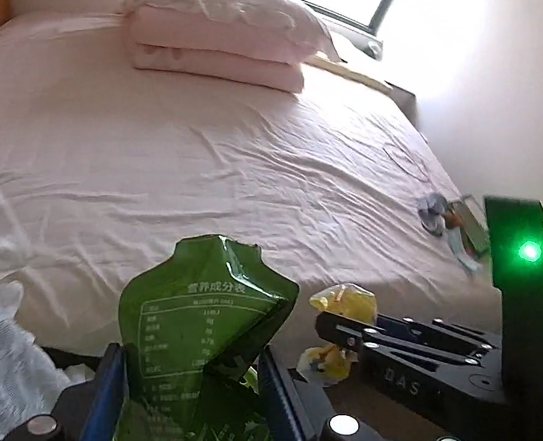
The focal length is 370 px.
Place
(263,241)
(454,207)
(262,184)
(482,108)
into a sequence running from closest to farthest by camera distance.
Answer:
(263,241)
(262,184)
(454,207)
(482,108)

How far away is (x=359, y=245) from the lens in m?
0.912

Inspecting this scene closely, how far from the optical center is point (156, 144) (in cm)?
87.1

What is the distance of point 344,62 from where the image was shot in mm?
1866

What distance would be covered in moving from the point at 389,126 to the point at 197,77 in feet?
2.869

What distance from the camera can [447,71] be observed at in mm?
1962

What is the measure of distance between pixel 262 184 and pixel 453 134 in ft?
5.146

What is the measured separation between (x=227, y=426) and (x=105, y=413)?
38 mm

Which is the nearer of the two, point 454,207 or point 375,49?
point 454,207

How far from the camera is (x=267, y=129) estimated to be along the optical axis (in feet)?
3.656

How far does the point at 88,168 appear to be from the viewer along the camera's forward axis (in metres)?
0.733

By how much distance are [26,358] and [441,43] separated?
8.272ft

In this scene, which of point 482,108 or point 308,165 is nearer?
point 308,165

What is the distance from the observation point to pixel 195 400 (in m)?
0.094

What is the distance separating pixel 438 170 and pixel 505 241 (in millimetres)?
1527

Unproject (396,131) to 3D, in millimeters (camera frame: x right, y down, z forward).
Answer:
(579, -407, 1575)

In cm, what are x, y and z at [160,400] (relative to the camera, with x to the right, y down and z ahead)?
(-3.1, 5.2, 9.4)

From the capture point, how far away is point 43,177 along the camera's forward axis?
66.4 cm

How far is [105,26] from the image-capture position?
1.271 m

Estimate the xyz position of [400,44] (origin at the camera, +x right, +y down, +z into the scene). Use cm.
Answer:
(99.0, -127.6, 234.2)

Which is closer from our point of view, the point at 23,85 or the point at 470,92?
the point at 23,85

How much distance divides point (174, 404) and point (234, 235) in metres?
0.676

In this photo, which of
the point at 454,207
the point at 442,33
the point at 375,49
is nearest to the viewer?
the point at 454,207
